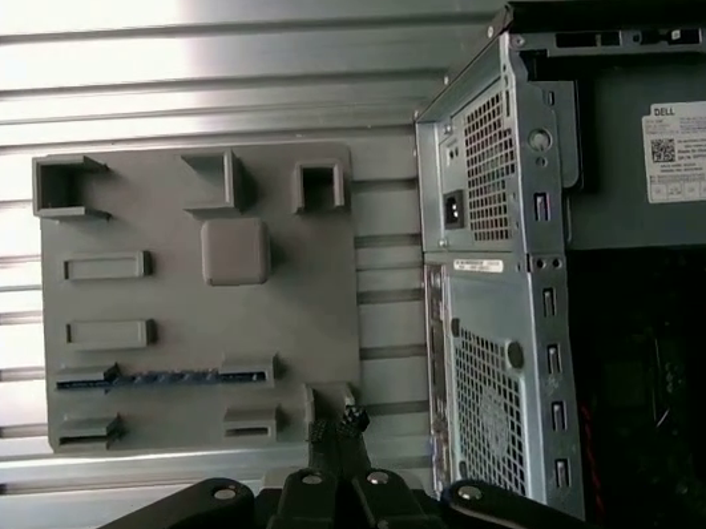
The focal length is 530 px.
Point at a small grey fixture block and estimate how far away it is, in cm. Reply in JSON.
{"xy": [237, 246], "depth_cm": 23.0}
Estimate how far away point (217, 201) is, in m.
0.33
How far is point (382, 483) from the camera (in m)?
0.12
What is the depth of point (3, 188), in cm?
37.4
